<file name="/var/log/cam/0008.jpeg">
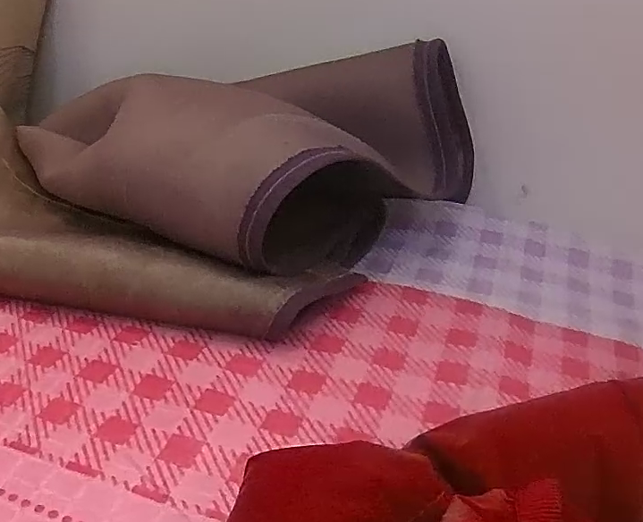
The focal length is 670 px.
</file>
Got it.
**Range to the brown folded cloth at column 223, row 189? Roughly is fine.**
The range from the camera to the brown folded cloth at column 223, row 189 is 279 mm.

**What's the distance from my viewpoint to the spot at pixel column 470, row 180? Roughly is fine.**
The range from the camera to the spot at pixel column 470, row 180 is 383 mm.

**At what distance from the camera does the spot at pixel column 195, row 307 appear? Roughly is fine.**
The z-distance from the camera to the spot at pixel column 195, row 307 is 269 mm.

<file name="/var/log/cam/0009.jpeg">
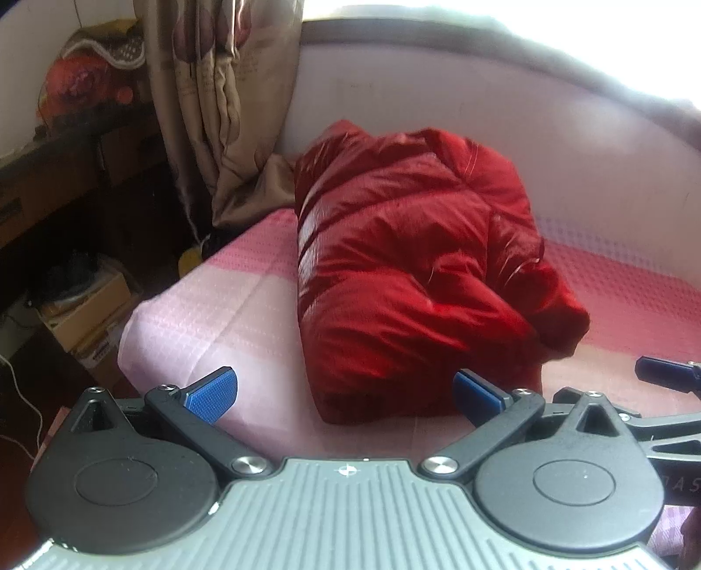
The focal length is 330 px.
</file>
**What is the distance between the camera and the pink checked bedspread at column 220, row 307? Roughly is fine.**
Measured from the camera, the pink checked bedspread at column 220, row 307 is 384 mm away.

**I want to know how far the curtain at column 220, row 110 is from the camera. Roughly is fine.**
The distance between the lens and the curtain at column 220, row 110 is 657 mm.

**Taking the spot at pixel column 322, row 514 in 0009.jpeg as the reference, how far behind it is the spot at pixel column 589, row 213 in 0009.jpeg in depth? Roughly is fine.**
Depth-wise, the spot at pixel column 589, row 213 in 0009.jpeg exceeds the spot at pixel column 322, row 514 in 0009.jpeg by 450 mm.

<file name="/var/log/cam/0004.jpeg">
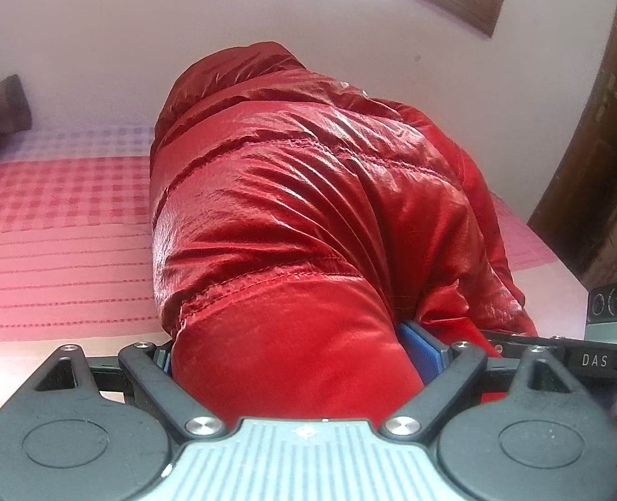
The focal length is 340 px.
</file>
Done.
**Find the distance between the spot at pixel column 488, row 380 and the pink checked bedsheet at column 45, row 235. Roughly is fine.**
The pink checked bedsheet at column 45, row 235 lies at a distance from the spot at pixel column 488, row 380 of about 384 mm.

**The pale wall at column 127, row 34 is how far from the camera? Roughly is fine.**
The depth of the pale wall at column 127, row 34 is 356 mm.

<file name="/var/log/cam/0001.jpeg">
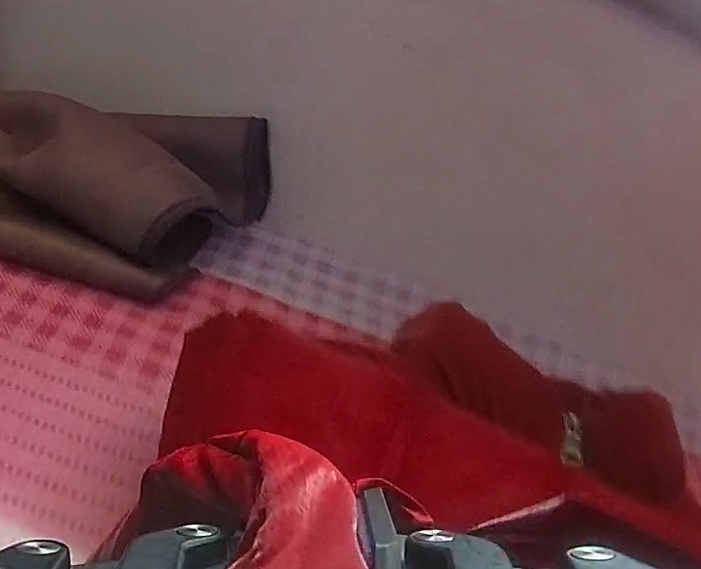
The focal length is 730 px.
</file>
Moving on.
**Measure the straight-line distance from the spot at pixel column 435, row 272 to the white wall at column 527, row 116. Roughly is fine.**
The spot at pixel column 435, row 272 and the white wall at column 527, row 116 sit about 164 mm from each other.

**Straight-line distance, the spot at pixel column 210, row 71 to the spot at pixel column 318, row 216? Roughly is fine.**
Measured point to point, the spot at pixel column 210, row 71 and the spot at pixel column 318, row 216 are 164 mm apart.

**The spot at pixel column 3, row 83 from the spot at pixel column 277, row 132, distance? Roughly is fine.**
Measured in 3D, the distance from the spot at pixel column 3, row 83 to the spot at pixel column 277, row 132 is 304 mm.

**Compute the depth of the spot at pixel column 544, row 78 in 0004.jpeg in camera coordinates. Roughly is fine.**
The distance between the lens and the spot at pixel column 544, row 78 in 0004.jpeg is 603 mm.

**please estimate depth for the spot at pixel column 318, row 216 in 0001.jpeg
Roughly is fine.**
The spot at pixel column 318, row 216 in 0001.jpeg is at a depth of 659 mm.

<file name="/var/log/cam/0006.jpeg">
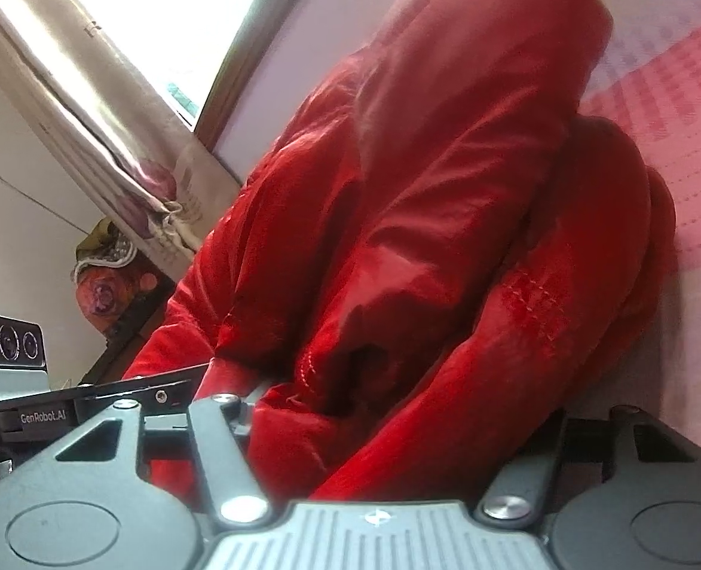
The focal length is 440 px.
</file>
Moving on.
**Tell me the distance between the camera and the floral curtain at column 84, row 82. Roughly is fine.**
The z-distance from the camera to the floral curtain at column 84, row 82 is 819 mm.

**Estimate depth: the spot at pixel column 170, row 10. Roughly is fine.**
The camera sees the spot at pixel column 170, row 10 at a depth of 828 mm.

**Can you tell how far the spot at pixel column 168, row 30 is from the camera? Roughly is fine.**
Judging by eye, the spot at pixel column 168, row 30 is 885 mm from the camera.

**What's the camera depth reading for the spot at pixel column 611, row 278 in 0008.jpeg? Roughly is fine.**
Judging by eye, the spot at pixel column 611, row 278 in 0008.jpeg is 334 mm from the camera.

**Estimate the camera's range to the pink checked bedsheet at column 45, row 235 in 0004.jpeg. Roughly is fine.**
The range from the camera to the pink checked bedsheet at column 45, row 235 in 0004.jpeg is 277 mm.

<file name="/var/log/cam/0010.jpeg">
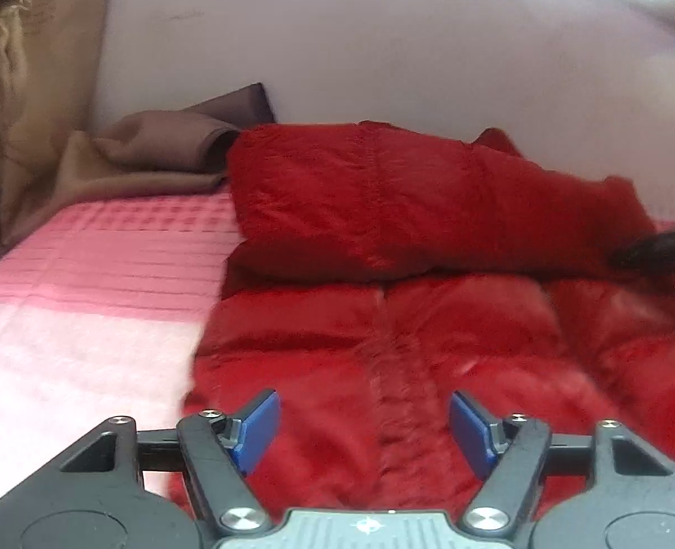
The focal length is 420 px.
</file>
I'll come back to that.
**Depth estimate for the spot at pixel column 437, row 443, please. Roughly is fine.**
The distance from the camera to the spot at pixel column 437, row 443 is 182 mm.

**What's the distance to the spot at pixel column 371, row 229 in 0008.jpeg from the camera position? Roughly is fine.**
The spot at pixel column 371, row 229 in 0008.jpeg lies at roughly 343 mm from the camera.

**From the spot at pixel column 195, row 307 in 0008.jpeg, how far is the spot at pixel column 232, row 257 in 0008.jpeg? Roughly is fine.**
The segment joining the spot at pixel column 195, row 307 in 0008.jpeg and the spot at pixel column 232, row 257 in 0008.jpeg has a length of 26 mm.

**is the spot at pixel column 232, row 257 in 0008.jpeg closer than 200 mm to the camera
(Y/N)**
N

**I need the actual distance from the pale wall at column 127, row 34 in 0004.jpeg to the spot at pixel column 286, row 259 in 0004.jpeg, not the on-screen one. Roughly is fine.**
The pale wall at column 127, row 34 in 0004.jpeg and the spot at pixel column 286, row 259 in 0004.jpeg are 462 mm apart.

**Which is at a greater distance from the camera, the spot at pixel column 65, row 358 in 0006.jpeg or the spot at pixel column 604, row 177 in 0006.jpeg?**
Between the spot at pixel column 65, row 358 in 0006.jpeg and the spot at pixel column 604, row 177 in 0006.jpeg, the object deeper in the scene is the spot at pixel column 65, row 358 in 0006.jpeg.

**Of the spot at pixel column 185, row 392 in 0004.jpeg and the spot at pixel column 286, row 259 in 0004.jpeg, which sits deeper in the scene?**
Looking at the spot at pixel column 185, row 392 in 0004.jpeg and the spot at pixel column 286, row 259 in 0004.jpeg, the one further back is the spot at pixel column 286, row 259 in 0004.jpeg.

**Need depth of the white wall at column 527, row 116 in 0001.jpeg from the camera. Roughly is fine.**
The white wall at column 527, row 116 in 0001.jpeg has a depth from the camera of 580 mm.

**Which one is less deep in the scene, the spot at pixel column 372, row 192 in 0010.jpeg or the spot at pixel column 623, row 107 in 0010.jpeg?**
Comparing how far the spot at pixel column 372, row 192 in 0010.jpeg and the spot at pixel column 623, row 107 in 0010.jpeg are from the camera, the nearer is the spot at pixel column 372, row 192 in 0010.jpeg.

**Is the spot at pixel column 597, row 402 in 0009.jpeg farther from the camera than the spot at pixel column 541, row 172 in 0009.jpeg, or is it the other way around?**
From the camera's viewpoint, the farther of the spot at pixel column 597, row 402 in 0009.jpeg and the spot at pixel column 541, row 172 in 0009.jpeg is the spot at pixel column 541, row 172 in 0009.jpeg.

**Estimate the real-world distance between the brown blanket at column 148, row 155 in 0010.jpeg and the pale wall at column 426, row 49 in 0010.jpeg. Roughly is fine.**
The Euclidean distance from the brown blanket at column 148, row 155 in 0010.jpeg to the pale wall at column 426, row 49 in 0010.jpeg measures 401 mm.

